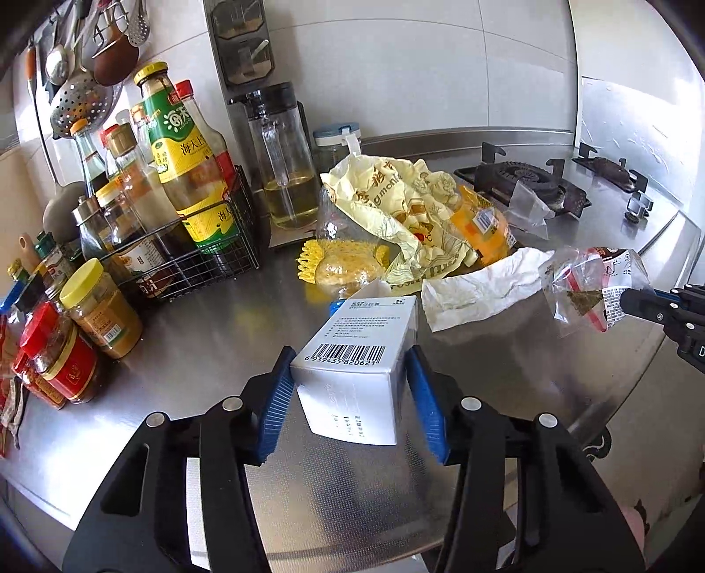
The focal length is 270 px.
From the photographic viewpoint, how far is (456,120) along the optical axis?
54.9 cm

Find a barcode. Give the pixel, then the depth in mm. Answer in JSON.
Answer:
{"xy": [357, 357], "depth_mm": 107}

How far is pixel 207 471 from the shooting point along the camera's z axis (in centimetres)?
4.7

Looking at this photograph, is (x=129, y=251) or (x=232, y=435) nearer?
(x=232, y=435)

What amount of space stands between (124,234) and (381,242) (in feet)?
0.987

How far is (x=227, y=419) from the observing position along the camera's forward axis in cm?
6.7

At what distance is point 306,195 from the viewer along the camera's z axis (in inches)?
13.67

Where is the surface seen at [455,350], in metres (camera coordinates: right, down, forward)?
(0.080, 0.052, 0.197)

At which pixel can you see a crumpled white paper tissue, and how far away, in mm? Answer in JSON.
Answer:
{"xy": [480, 287], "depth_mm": 226}

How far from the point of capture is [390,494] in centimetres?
12.7

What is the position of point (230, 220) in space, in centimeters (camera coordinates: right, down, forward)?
(-13.8, -7.1, 27.7)

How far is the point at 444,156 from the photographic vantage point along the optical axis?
0.535 meters

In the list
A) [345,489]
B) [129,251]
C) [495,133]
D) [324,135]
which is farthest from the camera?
[495,133]

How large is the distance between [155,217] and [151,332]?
0.138 meters

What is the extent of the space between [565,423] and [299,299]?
0.261 metres

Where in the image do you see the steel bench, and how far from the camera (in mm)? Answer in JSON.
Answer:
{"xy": [185, 344], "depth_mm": 239}

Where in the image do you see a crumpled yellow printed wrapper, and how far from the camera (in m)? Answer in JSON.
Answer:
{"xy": [396, 206], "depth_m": 0.226}

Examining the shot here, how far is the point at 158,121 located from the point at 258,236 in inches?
8.30

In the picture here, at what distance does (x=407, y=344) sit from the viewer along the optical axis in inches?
4.79

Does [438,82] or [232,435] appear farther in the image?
[438,82]

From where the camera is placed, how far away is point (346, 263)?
22.8 centimetres
